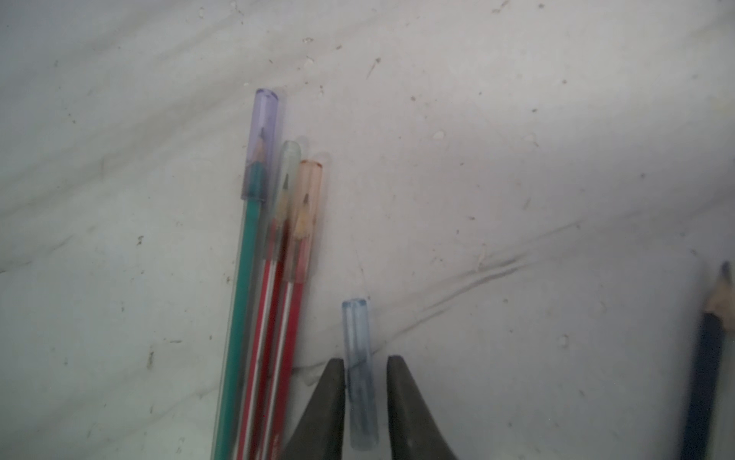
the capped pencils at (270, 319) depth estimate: 107 mm.
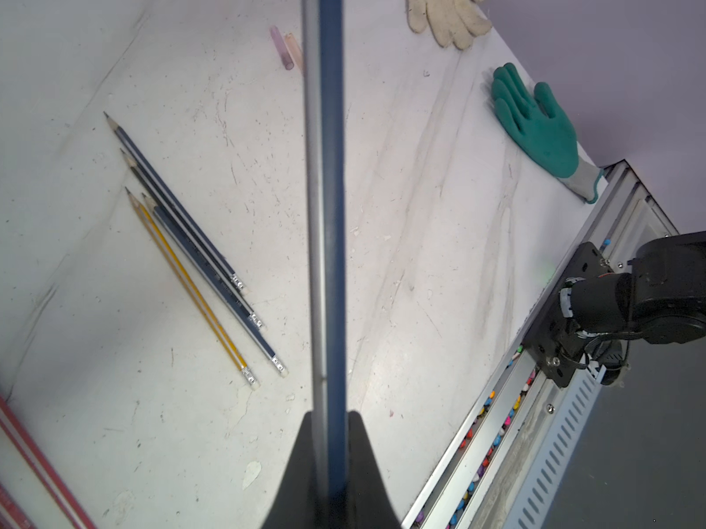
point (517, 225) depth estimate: 412 mm.
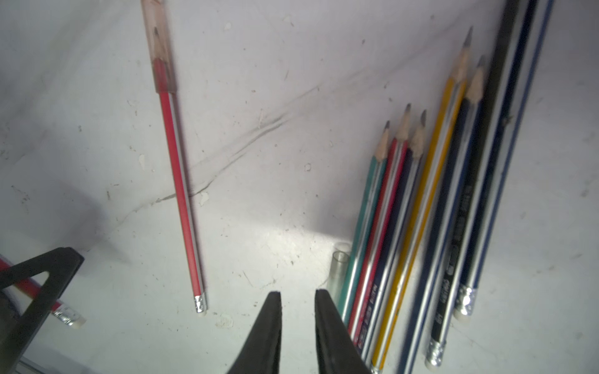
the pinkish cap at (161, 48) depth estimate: 130 mm.
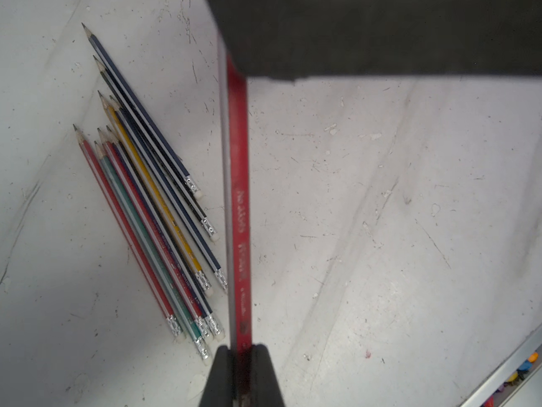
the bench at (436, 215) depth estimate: 245 mm.
